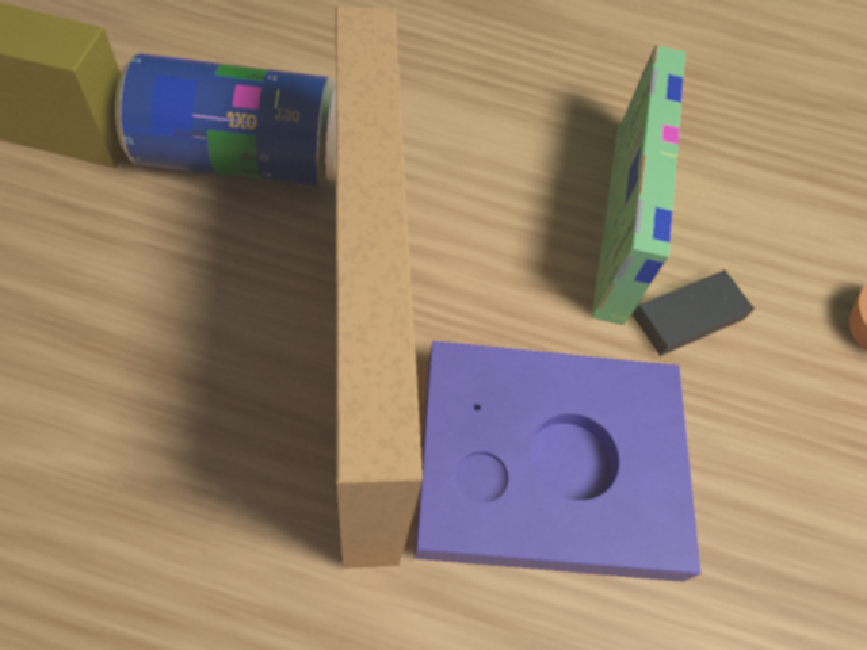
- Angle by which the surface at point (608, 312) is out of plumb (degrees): 0
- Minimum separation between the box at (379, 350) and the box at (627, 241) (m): 0.123
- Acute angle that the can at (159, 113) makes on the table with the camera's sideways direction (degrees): 4
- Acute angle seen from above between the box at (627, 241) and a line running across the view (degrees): 77
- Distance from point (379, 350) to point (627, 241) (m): 0.192
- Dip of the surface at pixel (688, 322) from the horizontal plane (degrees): 0
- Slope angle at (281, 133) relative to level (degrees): 48
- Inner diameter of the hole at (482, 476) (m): 0.027
